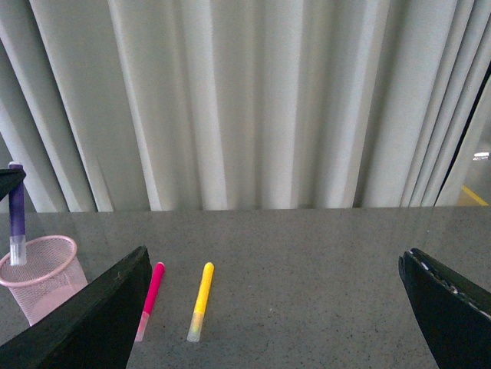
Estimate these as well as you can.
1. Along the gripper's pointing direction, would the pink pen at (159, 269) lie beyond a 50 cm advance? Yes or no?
No.
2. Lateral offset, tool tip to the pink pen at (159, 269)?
Left by 15.0 cm.
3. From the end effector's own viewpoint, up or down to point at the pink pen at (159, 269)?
Down.
